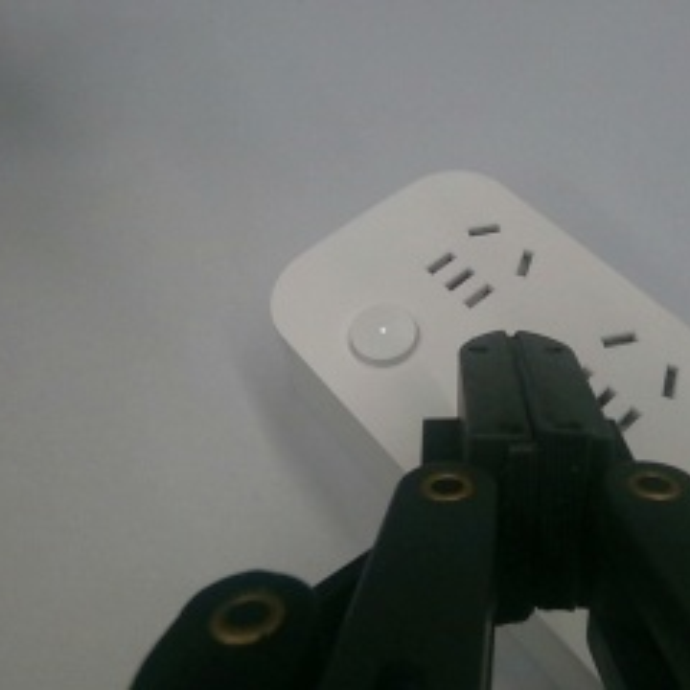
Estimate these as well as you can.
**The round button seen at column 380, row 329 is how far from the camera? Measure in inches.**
Looks like 5.3 in.

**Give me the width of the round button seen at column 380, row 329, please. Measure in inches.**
I'd say 0.6 in.

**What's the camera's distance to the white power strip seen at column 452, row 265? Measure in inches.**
About 5.7 in from the camera.

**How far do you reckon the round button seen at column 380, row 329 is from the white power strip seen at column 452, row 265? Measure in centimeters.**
I get 2.4 cm.

